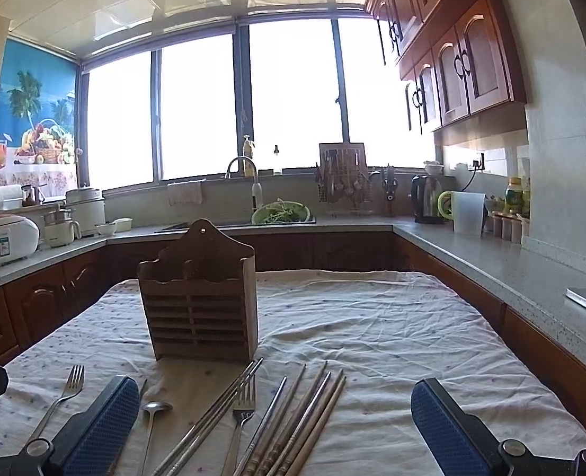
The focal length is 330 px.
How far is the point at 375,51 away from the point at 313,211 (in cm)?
126.5

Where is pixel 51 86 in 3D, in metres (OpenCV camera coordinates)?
(-1.698, -1.192, 1.703)

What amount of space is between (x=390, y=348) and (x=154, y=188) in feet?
6.43

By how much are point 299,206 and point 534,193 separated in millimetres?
1180

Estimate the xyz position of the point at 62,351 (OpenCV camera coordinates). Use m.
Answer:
(-0.374, 0.171, 0.408)

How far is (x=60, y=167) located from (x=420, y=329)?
2.46m

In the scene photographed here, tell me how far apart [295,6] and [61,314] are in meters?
2.36

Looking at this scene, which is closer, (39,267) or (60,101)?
(39,267)

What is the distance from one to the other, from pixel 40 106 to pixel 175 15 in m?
1.14

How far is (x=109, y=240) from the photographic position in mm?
1496

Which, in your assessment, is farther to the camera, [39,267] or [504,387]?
[39,267]

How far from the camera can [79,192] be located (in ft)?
5.49

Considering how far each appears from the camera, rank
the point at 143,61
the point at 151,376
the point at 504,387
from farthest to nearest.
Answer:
the point at 143,61 > the point at 151,376 > the point at 504,387

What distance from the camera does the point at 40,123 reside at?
1.64 meters

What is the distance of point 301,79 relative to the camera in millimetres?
2055

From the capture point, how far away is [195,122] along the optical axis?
2142 millimetres

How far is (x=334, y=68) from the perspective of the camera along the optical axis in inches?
79.90

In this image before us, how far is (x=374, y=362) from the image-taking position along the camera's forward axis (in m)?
0.39

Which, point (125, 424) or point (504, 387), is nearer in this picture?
point (125, 424)

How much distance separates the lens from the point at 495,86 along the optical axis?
2.797 ft

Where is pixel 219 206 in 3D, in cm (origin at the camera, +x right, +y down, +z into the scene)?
(-45.2, -20.0, 197.8)

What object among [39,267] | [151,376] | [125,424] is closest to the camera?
[125,424]

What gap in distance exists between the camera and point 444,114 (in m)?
1.31
